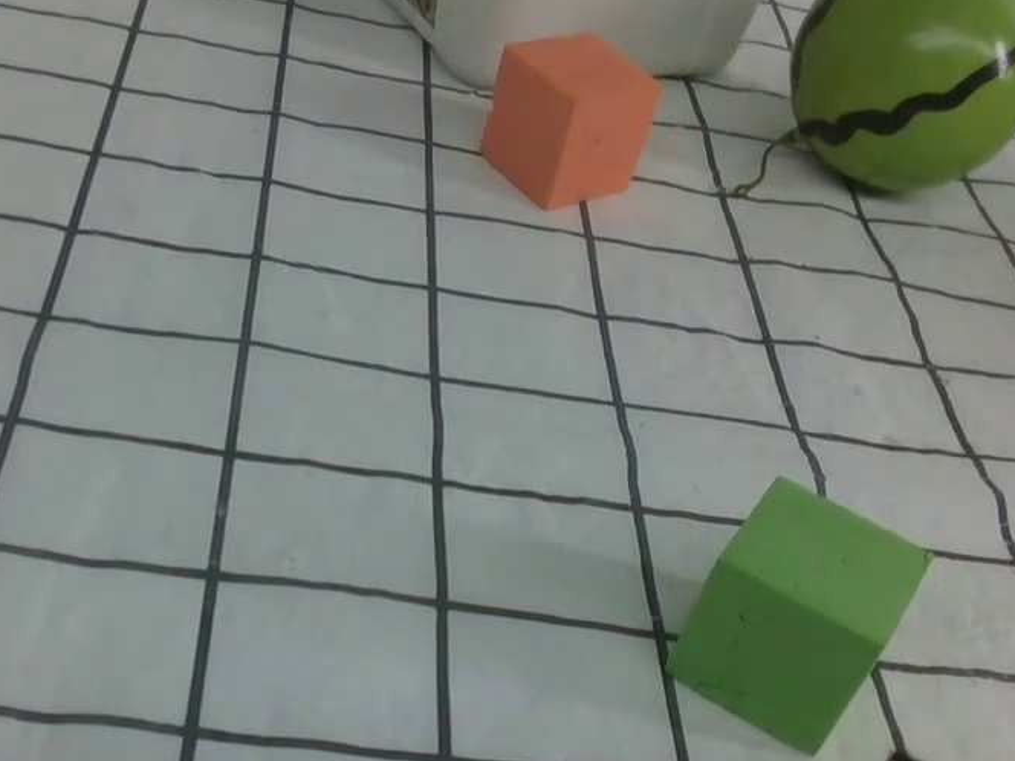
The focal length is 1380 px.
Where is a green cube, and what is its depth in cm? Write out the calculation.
Location: (815, 576)
Edge pixels: (739, 716), (851, 512)
Size in the image = √((851 - 739)² + (716 - 512)²) = 233 px
Physical size ≈ 4.7 cm
Depth = focal length · physical size / size in the image = 1380 · 4.7 / 233 = 27.8 cm
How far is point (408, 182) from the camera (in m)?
0.405
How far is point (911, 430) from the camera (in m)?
0.365
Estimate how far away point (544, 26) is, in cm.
43.9
